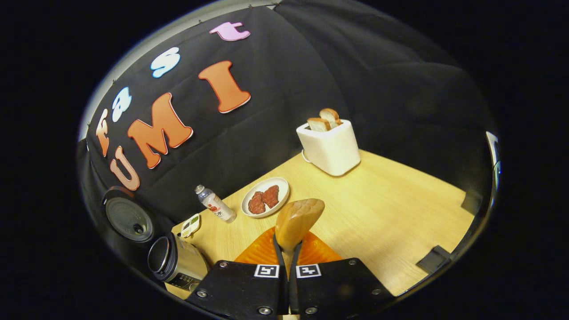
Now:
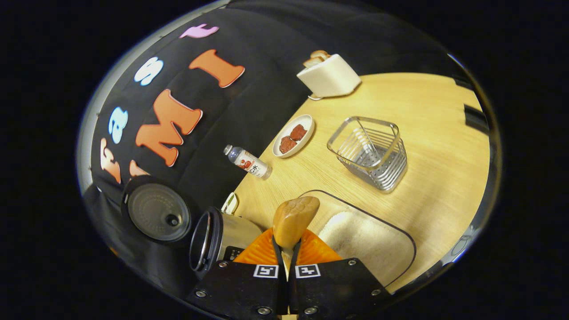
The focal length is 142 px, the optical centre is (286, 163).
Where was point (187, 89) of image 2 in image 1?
[188, 101]
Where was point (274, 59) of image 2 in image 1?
[286, 95]
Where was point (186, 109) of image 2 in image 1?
[179, 123]
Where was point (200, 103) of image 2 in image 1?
[194, 122]
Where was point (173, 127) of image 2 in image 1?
[162, 135]
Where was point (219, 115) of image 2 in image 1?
[208, 141]
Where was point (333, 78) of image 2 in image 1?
[328, 154]
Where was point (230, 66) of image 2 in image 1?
[237, 90]
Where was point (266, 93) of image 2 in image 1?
[262, 132]
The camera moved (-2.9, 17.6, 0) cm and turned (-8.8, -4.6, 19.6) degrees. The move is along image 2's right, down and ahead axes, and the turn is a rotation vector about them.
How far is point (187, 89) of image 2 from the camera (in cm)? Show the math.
In image 1: (188, 101)
Lens distortion: too large to triangulate
Depth ~ 47.0 cm
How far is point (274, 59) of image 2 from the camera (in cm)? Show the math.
In image 1: (286, 95)
Lens distortion: too large to triangulate
Depth ~ 55.9 cm
